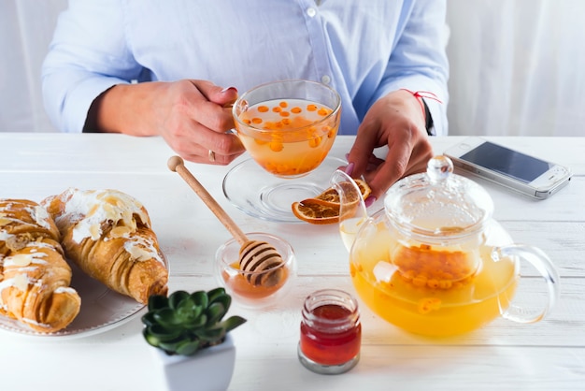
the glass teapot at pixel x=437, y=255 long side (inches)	6.9
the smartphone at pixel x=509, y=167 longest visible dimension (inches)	4.8
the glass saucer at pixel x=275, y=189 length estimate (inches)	4.8
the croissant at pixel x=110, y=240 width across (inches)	2.8
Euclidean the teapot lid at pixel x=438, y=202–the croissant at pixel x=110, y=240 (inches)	10.5
